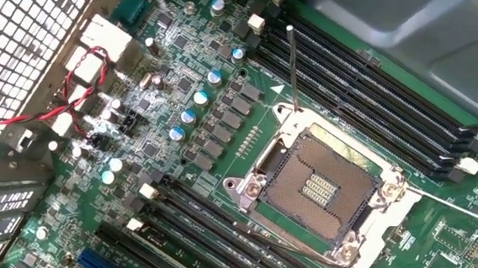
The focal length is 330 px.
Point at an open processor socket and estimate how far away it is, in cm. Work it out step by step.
Pixel: (318, 186)
Endpoints: (286, 242), (356, 139)
Span in the image = √((356 − 286)² + (242 − 139)²) = 125 px
True span ≈ 7.8 cm
Distance from the camera = focal length × true span / span in the image = 330 × 7.8 / 125 = 20.6 cm
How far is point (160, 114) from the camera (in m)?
0.210
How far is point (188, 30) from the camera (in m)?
0.208
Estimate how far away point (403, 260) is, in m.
0.208
